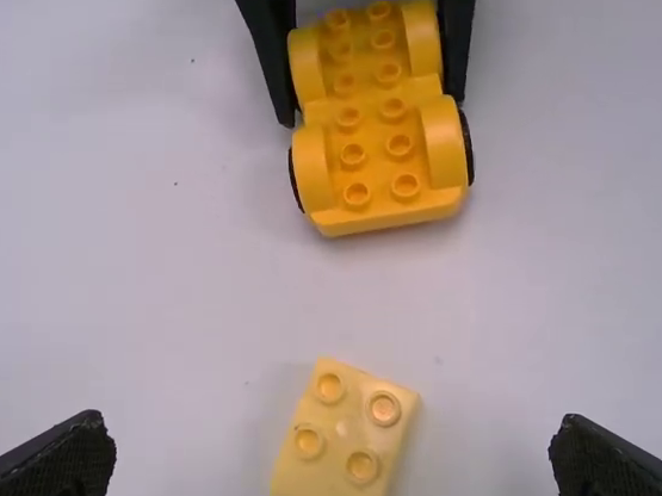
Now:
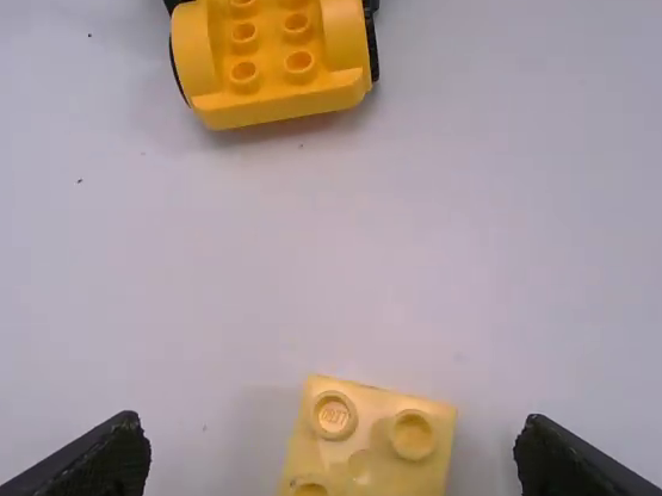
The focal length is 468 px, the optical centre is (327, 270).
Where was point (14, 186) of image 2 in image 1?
[125, 186]
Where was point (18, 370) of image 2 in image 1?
[121, 325]
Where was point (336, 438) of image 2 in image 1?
[330, 402]
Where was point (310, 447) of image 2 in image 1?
[311, 406]
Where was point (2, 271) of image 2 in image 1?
[114, 251]
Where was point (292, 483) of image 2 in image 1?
[296, 428]
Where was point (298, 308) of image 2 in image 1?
[322, 305]
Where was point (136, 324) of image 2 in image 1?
[204, 303]
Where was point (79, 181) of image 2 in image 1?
[171, 187]
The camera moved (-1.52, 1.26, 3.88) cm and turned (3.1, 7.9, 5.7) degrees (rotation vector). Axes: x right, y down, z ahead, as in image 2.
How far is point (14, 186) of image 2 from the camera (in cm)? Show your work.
Match in image 1: (125, 186)
Lens distortion: small
With the camera's turn undone = (125, 186) rotated by (-3.1, -7.9, -5.7) degrees = (38, 232)
Disparity in y = 232 − 186 = 46 px
Pixels from centre = 232 − 270 = -38 px
Depth = (focal length × move down − pixels from centre × move ahead) / disparity = (468 × 1.26 − (-38) × 3.88) / 46 = (589.68 − (-147.44)) / 46 = 737.12 / 46 = 16.0 cm
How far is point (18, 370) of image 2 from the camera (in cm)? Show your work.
Match in image 1: (121, 325)
Lens distortion: small
With the camera's turn undone = (121, 325) rotated by (-3.1, -7.9, -5.7) degrees = (45, 381)
Disparity in x = 45 − 18 = 27 px
Pixels from centre = 45 − 327 = -282 px
Depth = (focal length × move right − pixels from centre × move ahead) / disparity = (468 × (-1.52) − (-282) × 3.88) / 27 = (-711.36 − (-1094.16)) / 27 = 382.8 / 27 = 14.2 cm
